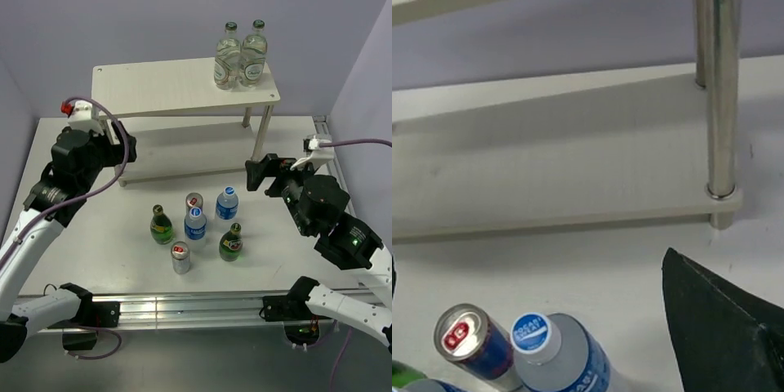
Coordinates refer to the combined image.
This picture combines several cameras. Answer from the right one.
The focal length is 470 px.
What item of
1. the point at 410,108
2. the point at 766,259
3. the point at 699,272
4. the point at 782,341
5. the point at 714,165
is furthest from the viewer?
the point at 410,108

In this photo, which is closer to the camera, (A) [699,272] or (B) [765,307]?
(B) [765,307]

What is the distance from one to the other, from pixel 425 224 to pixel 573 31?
356 millimetres

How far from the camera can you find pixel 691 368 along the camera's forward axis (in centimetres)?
11.9

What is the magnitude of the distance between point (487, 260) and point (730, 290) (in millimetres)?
508

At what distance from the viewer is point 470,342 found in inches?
15.29

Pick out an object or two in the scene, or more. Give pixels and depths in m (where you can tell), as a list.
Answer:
- water bottle (563, 361)
- can (471, 341): 0.389 m

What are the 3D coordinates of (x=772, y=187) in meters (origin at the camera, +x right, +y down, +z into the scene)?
(0.211, -0.009, 0.560)

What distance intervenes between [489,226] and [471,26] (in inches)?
13.57

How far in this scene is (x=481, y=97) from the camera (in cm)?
77.0

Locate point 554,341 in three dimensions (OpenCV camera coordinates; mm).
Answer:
(-22, 95, 303)

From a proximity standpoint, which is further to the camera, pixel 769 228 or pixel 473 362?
pixel 769 228

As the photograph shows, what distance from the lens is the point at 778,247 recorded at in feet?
1.70

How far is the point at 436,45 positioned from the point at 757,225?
55.6 centimetres

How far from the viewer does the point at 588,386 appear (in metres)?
0.34

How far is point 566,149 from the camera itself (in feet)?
1.89

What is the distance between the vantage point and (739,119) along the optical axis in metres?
0.62

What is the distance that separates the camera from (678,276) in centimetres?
13.2
